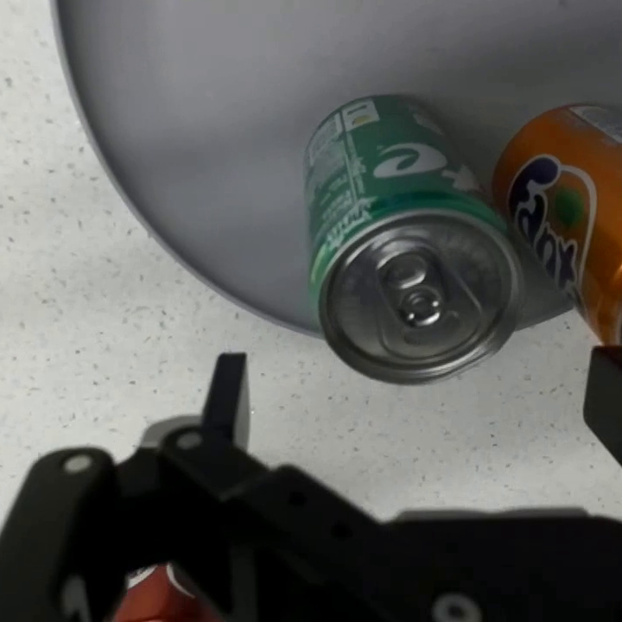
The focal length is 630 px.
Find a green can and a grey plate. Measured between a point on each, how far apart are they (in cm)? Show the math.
Green can: at (415, 264), depth ≈ 16.0 cm
Grey plate: at (211, 79), depth ≈ 23.0 cm
Offset across the image ≈ 9.5 cm
Depth offset = 23.0 - 16.0 = 7.0 cm
Distance = √(offset across the image² + depth offset²) = √(9.5² + 7.0²) = 11.8 cm
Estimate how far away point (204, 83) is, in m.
0.231
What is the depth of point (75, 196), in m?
0.256
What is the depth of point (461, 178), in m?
0.170
